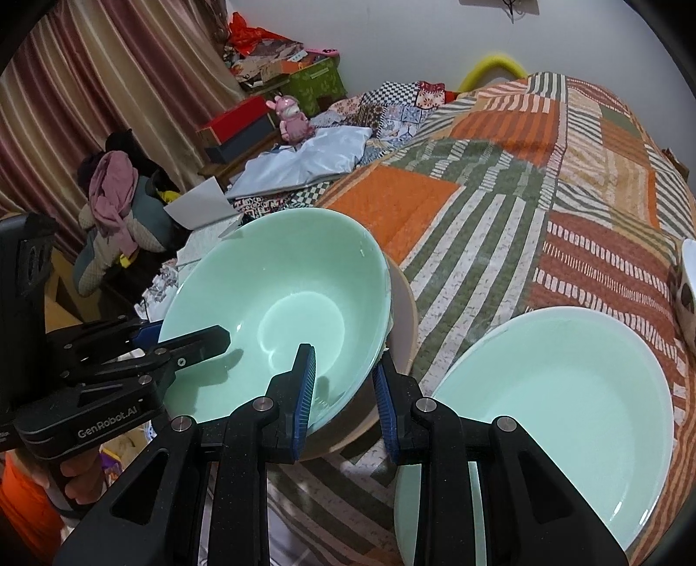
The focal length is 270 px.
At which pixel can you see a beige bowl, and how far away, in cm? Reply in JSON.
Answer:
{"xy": [402, 314], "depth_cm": 13.6}

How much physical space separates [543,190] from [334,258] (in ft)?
0.83

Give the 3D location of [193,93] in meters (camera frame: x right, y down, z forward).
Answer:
(-0.862, -1.151, 1.094)

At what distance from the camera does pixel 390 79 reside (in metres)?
1.26

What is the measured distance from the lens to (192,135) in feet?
3.97

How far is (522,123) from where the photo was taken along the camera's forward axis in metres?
0.30

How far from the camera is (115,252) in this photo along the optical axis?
0.87 m

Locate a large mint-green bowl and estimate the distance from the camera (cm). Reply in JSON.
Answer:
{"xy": [278, 314], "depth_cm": 18.0}

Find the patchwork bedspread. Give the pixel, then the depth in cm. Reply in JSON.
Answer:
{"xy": [522, 165], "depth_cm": 26.3}

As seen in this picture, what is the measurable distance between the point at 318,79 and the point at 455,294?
161.3 cm

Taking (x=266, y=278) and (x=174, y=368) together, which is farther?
(x=266, y=278)

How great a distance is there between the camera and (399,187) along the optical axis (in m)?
0.29

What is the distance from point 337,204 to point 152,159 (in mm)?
1438

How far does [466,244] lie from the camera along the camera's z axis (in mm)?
211

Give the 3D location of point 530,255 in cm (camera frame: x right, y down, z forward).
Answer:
(15.8, -2.8, 18.2)

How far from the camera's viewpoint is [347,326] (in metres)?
0.15

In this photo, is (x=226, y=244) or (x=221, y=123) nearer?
(x=226, y=244)

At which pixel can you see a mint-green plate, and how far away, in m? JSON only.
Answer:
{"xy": [553, 409], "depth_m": 0.111}

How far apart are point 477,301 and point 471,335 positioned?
0.091 ft

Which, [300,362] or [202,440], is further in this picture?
[300,362]

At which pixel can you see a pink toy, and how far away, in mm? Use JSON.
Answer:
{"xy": [293, 113], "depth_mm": 834}

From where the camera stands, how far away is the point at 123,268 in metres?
0.88
